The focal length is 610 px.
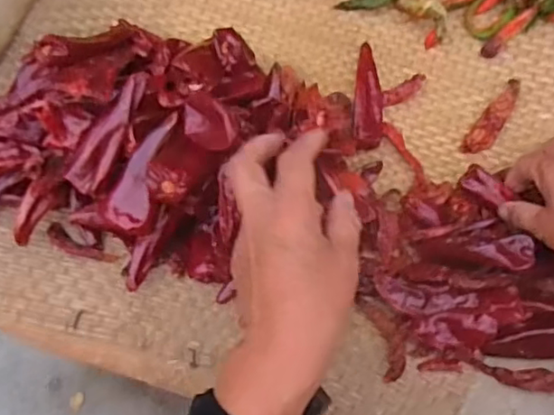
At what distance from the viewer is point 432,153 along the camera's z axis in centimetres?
53.2

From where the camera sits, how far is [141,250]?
46.0 cm

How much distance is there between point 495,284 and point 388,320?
8.4 centimetres

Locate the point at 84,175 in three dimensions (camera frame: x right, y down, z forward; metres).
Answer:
(-0.141, -0.024, 0.448)

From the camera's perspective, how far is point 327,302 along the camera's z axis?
0.330 metres

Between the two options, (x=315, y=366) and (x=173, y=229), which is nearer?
(x=315, y=366)

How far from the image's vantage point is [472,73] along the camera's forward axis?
556 millimetres

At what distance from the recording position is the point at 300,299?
12.88 inches

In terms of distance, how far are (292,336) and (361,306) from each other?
16.1 cm

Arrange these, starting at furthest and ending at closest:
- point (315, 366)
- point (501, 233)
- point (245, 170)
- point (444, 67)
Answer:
point (444, 67) > point (501, 233) > point (245, 170) > point (315, 366)

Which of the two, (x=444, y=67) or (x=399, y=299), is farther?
(x=444, y=67)

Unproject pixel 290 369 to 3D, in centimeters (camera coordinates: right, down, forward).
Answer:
(0.7, 8.5, 32.3)

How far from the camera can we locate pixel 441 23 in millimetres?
543

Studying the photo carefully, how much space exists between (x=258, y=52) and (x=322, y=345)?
32.5 cm

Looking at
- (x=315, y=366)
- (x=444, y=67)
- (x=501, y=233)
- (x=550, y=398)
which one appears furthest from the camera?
(x=444, y=67)

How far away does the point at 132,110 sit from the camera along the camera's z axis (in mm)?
449

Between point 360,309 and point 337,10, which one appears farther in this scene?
point 337,10

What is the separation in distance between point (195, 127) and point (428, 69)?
233 millimetres

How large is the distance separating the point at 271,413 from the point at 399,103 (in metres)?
0.323

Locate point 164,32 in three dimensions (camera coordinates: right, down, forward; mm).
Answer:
(-106, -166, 572)

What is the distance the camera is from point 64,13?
54.1 centimetres

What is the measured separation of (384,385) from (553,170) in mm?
195

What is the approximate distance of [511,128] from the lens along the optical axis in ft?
1.758
